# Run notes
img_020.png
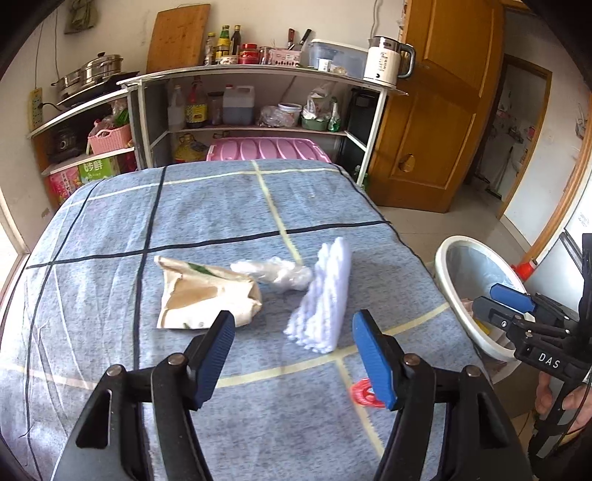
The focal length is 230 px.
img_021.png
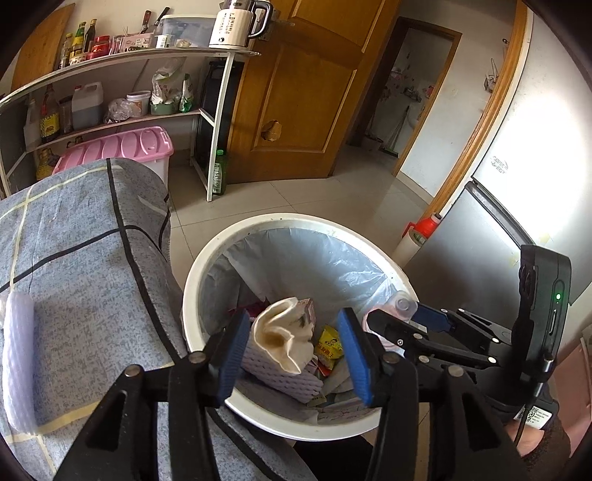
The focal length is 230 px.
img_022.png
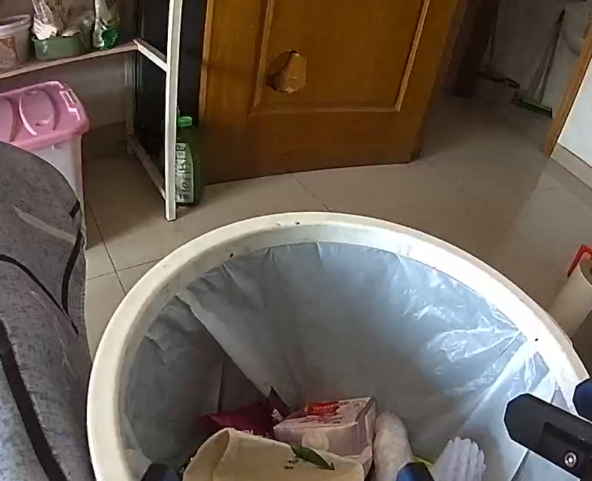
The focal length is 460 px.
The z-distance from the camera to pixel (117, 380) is 16.2cm.
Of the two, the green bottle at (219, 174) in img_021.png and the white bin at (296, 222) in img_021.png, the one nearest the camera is the white bin.
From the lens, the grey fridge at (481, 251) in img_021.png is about 45.3cm away.
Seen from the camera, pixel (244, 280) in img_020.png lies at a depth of 16.8cm.
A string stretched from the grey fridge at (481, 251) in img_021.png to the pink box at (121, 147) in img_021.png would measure 125.8cm.
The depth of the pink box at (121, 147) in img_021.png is 63.4cm.
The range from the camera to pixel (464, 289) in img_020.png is 35.7cm.
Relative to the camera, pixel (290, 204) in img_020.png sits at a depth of 31.6cm.
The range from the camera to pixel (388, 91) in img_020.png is 71.3cm.
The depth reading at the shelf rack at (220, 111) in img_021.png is 73.2cm.
